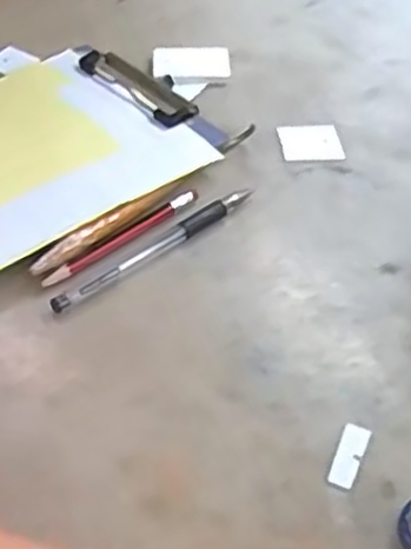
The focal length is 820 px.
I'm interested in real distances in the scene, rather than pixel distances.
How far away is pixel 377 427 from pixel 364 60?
29.6 centimetres

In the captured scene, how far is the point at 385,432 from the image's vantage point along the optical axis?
37.3 cm

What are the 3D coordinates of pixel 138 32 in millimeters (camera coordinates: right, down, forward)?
(-48, -174, 582)

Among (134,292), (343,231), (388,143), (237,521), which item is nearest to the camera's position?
(237,521)

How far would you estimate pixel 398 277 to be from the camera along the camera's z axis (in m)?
0.438

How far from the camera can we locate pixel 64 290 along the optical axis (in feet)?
1.322

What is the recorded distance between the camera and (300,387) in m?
0.386

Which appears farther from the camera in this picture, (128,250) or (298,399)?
(128,250)

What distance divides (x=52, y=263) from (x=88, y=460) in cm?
10.9

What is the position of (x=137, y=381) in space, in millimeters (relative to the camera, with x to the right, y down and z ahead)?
(-31, 48, 373)

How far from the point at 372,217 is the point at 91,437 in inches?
8.24

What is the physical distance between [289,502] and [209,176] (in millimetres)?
195

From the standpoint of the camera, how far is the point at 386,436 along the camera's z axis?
372mm

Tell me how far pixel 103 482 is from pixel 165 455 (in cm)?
3.0

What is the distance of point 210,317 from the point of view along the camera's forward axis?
15.96 inches

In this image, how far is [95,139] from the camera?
18.26 inches

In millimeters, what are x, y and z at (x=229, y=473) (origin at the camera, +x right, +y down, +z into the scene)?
(9, 83, 350)

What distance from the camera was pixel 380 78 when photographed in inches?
21.95

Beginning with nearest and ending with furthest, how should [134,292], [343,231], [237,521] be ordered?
[237,521] < [134,292] < [343,231]

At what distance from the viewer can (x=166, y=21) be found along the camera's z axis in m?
0.596

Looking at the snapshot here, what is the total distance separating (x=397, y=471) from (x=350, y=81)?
0.949ft

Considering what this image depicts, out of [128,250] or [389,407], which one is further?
[128,250]

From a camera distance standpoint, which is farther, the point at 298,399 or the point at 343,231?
the point at 343,231
